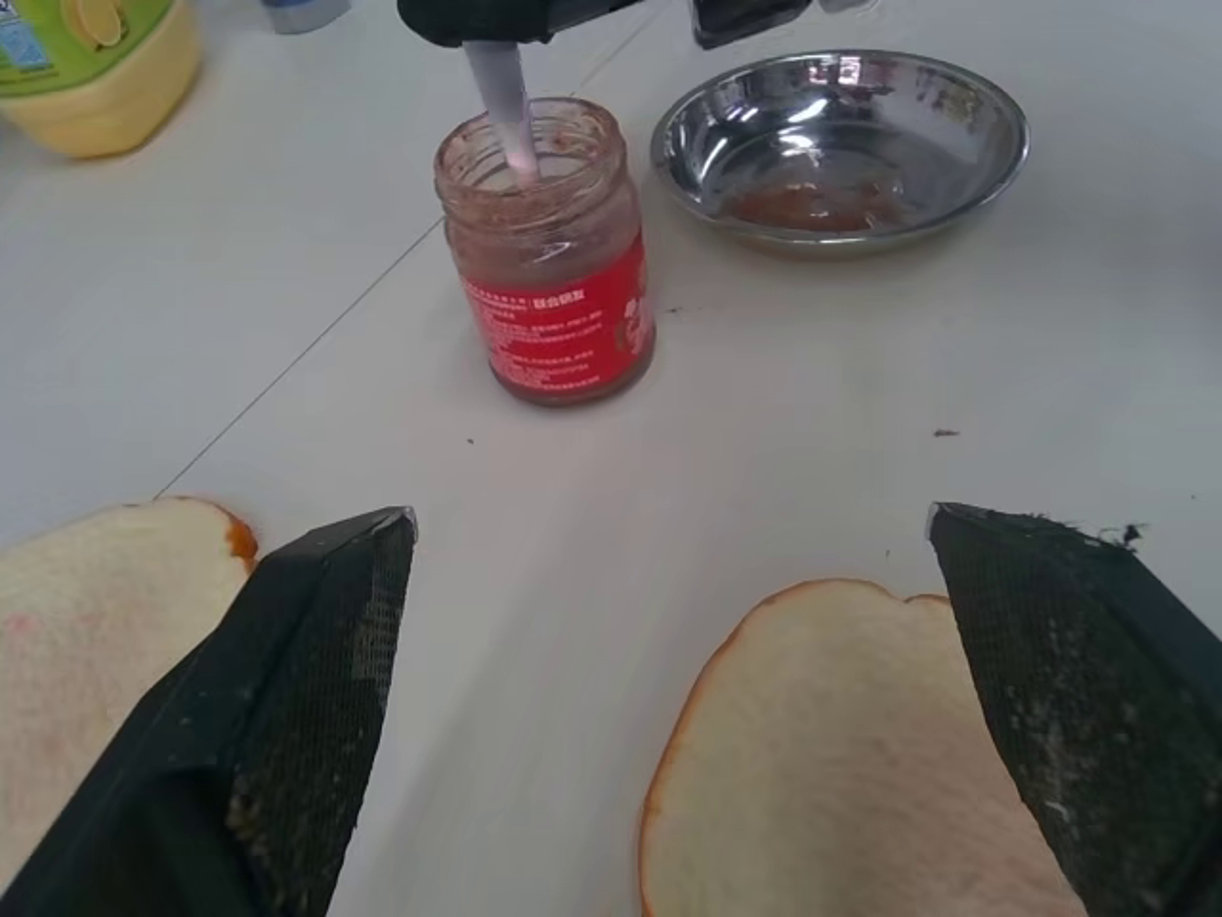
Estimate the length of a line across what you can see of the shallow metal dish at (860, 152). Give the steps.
Real span ~ 13.8 cm
Opposite edges: (652, 152), (1026, 152)
Apparent span = 1026 - 652 = 374 px
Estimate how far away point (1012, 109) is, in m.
0.281
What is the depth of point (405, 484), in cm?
23.7
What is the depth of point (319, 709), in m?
0.069
